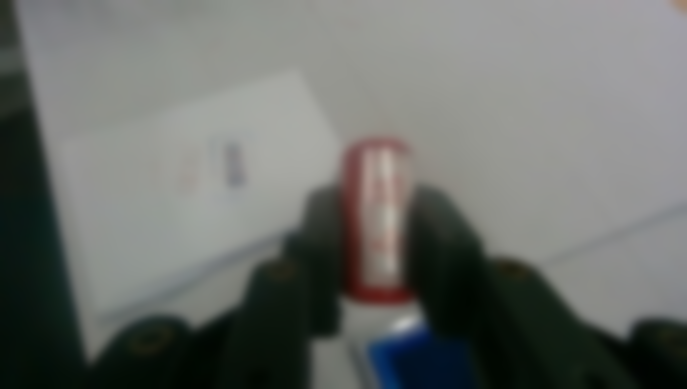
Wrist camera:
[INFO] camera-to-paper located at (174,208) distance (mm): 190
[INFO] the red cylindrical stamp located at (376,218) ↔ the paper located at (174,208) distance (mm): 140
